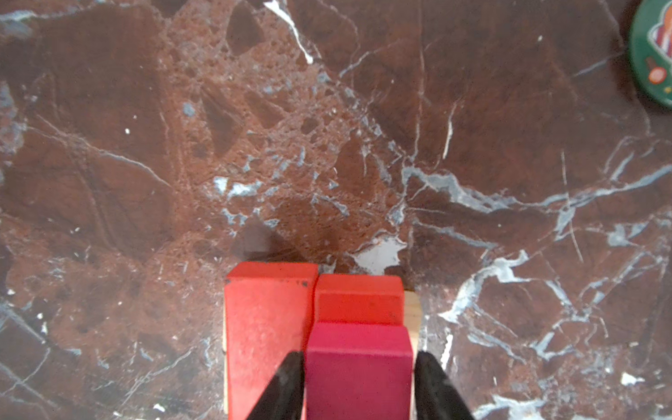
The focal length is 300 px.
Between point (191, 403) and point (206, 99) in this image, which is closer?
point (206, 99)

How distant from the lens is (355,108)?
11.8cm

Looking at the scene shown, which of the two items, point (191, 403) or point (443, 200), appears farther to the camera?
point (191, 403)

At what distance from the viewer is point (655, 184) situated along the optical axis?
11.2cm

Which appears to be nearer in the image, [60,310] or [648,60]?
[648,60]

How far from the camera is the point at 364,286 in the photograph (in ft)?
0.338

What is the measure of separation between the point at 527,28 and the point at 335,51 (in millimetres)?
73

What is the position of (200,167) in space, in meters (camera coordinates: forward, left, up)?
(0.128, 0.055, 0.017)

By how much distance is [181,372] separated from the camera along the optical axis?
14.5 centimetres

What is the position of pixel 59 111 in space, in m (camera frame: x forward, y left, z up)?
(0.129, 0.112, 0.038)

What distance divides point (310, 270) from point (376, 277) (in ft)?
0.078

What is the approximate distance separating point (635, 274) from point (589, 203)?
0.035m

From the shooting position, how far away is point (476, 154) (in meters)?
0.116

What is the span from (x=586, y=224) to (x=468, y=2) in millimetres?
95

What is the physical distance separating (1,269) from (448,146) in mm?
199

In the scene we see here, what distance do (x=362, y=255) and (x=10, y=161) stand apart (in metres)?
0.152

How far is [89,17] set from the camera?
0.399 ft

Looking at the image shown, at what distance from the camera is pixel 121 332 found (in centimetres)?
14.4

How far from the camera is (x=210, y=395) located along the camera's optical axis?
145 millimetres

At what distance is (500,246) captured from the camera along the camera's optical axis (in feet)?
0.399

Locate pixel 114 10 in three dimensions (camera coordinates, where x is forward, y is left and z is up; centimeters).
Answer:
(12.0, 8.6, 7.3)
